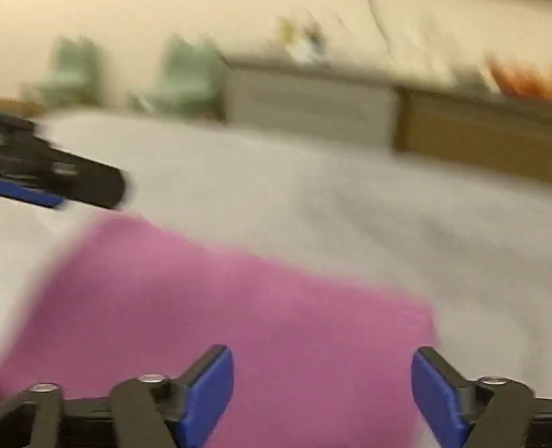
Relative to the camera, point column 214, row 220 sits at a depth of 438 mm.
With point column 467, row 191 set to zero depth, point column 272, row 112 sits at 1144 mm.
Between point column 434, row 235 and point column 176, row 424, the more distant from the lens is point column 434, row 235.
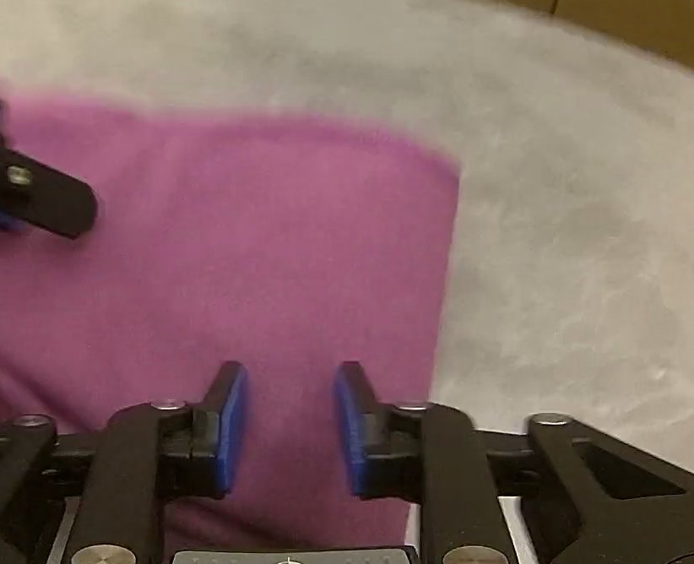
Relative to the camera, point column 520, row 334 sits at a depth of 291 mm.
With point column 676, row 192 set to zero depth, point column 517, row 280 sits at -97 mm.
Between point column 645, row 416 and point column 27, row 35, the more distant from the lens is point column 27, row 35.
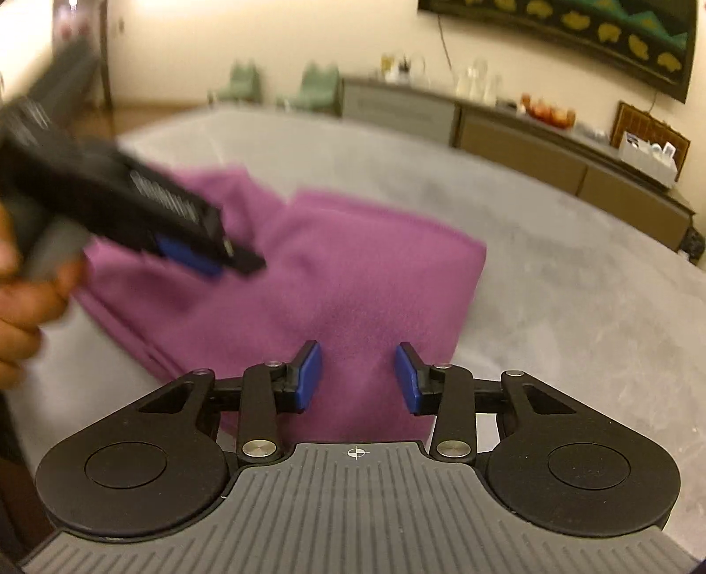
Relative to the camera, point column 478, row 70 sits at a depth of 1379 mm.
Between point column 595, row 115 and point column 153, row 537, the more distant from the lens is point column 595, row 115.
